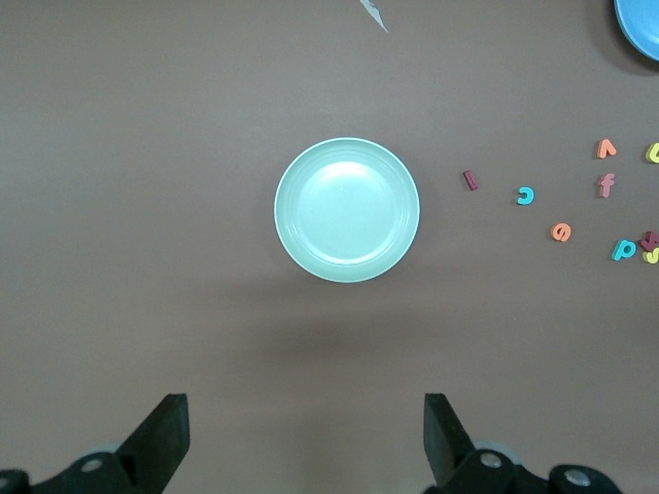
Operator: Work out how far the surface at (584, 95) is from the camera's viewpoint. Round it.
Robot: It's 0.54 metres away.
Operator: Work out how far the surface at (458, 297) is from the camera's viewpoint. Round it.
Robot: It's 0.58 metres away.
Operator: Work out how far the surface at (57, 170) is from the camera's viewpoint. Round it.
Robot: It's 0.56 metres away.
